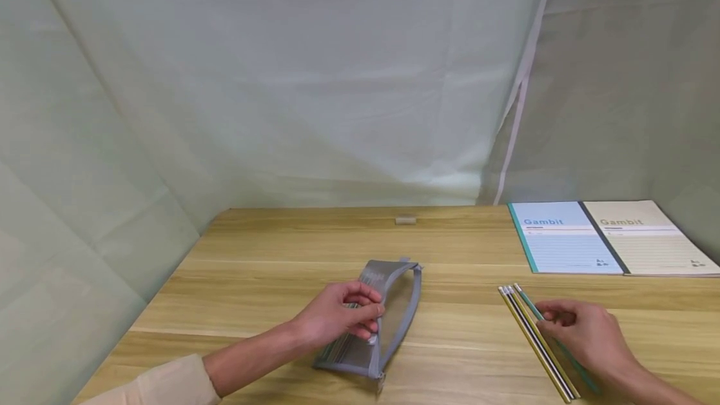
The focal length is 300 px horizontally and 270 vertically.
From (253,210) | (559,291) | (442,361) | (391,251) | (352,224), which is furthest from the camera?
(253,210)

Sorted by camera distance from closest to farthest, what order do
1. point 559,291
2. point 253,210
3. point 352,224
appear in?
point 559,291, point 352,224, point 253,210

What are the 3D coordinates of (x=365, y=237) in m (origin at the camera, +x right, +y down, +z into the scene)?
(0.012, 0.085, 0.651)

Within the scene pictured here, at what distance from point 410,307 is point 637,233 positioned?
0.477 metres

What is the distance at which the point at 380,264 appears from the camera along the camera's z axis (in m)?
0.573

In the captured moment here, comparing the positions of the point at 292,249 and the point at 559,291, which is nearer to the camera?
the point at 559,291

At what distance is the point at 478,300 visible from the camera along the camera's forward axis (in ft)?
1.630

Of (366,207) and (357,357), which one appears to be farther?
(366,207)

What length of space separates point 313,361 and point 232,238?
1.225 feet

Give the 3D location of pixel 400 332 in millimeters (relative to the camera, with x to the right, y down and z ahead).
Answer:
(62, 222, 460)

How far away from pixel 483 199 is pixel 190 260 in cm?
66.1

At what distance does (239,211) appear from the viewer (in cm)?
77.2

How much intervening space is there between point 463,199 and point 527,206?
0.460 feet

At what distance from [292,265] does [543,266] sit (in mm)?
473

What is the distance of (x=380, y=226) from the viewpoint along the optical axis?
26.58 inches

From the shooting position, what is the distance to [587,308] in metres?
0.392

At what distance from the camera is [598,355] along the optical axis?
334 millimetres

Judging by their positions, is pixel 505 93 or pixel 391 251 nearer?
pixel 505 93

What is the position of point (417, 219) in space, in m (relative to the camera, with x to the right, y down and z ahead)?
(0.128, 0.044, 0.674)

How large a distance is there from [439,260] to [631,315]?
304mm

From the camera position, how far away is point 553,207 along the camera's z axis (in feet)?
2.130

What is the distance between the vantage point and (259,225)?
28.68 inches

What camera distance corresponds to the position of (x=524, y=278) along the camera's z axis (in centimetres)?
52.1
